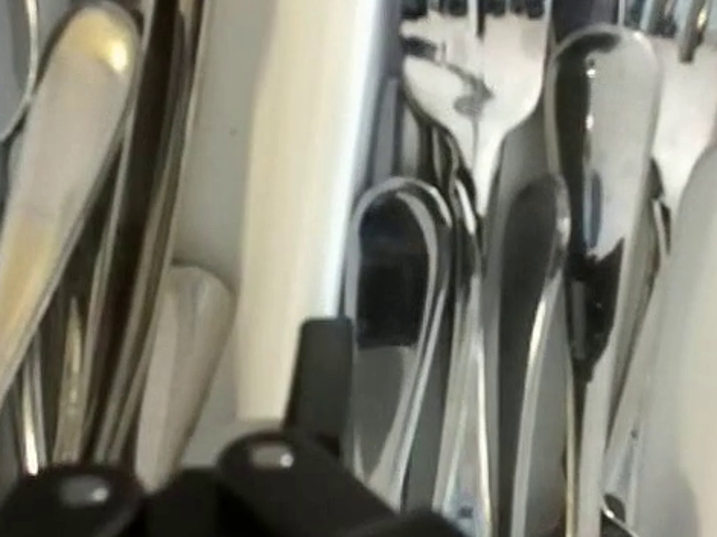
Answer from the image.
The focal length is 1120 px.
hey which is further back, point column 44, row 489 or point column 521, row 12 point column 521, row 12
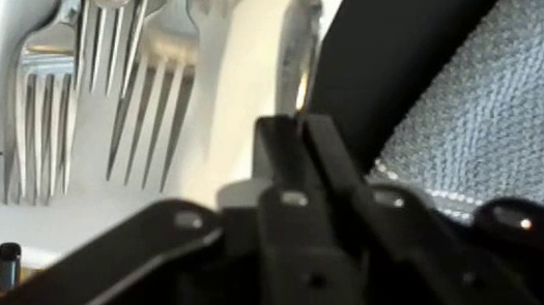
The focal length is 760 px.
hey which is further back, the slim silver utensil near column 298, row 50 or the forks near column 169, row 37 the forks
